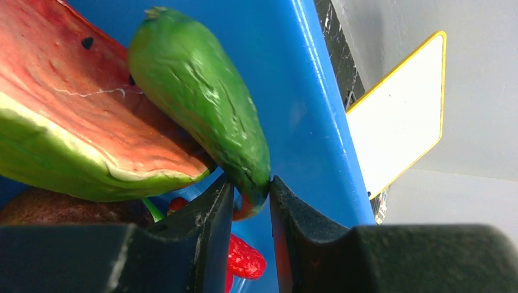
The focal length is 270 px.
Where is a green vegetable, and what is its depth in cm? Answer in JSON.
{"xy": [201, 104], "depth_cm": 8.0}
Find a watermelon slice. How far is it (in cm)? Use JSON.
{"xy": [79, 116], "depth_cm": 7.0}
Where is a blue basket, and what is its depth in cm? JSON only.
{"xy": [305, 122], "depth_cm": 11.8}
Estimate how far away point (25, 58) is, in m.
0.06
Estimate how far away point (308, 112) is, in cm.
11.2
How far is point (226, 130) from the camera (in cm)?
8.9
